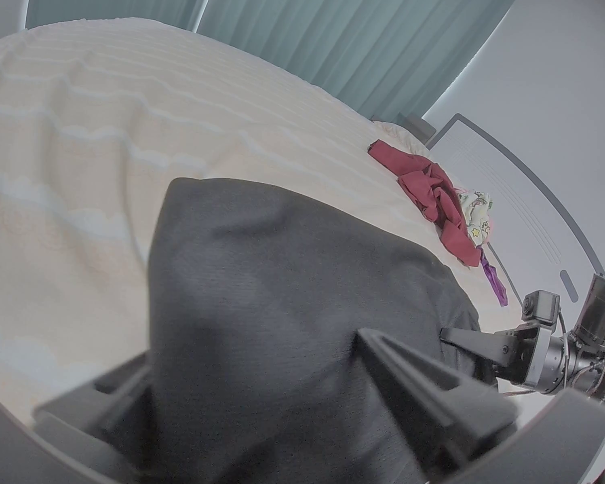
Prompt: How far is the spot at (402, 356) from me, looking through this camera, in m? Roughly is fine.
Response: 0.08m

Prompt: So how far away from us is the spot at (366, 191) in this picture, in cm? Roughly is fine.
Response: 31cm

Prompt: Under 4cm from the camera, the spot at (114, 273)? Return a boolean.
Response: false

